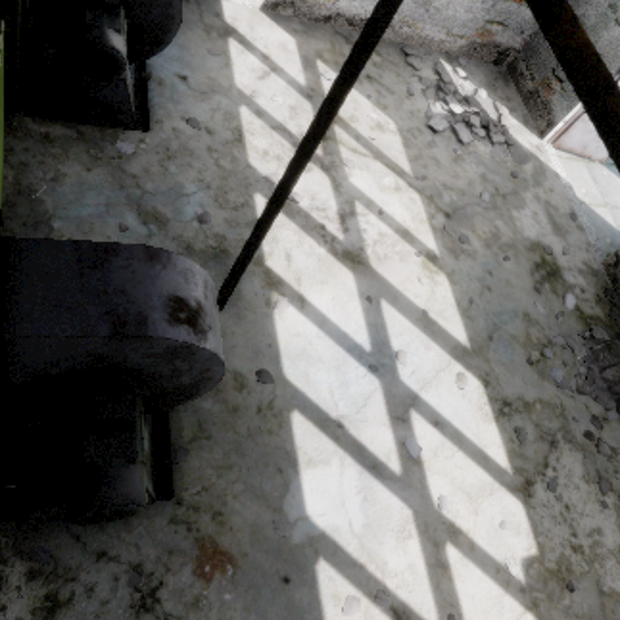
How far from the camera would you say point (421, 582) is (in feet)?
19.0

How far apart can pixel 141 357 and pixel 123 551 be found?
1844 mm

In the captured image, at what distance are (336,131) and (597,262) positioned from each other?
174 inches

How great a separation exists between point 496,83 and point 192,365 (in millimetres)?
8516

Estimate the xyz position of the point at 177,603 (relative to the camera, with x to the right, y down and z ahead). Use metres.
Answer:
(-0.99, 2.19, 5.02)

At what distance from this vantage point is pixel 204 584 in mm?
5138

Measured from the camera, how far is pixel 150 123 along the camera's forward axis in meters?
7.03

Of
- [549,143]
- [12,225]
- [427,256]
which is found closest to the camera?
[12,225]

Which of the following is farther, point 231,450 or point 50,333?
point 231,450

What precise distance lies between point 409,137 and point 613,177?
438 centimetres

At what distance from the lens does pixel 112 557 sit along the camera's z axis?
16.4 ft

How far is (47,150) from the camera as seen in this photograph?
6353 mm

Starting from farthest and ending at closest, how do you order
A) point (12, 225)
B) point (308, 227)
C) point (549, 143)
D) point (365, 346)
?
1. point (549, 143)
2. point (308, 227)
3. point (365, 346)
4. point (12, 225)

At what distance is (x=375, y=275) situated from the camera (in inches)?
286

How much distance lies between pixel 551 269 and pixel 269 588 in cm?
570

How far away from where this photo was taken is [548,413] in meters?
7.28

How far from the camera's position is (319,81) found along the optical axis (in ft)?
28.0

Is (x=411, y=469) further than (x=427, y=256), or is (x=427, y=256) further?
(x=427, y=256)

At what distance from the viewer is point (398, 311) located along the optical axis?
23.4 ft

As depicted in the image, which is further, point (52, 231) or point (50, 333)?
point (52, 231)

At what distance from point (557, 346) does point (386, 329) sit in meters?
2.51

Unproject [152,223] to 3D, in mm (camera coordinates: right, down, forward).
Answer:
(-1634, -927, 6432)

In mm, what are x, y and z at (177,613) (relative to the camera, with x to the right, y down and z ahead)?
(-985, 2246, 4986)
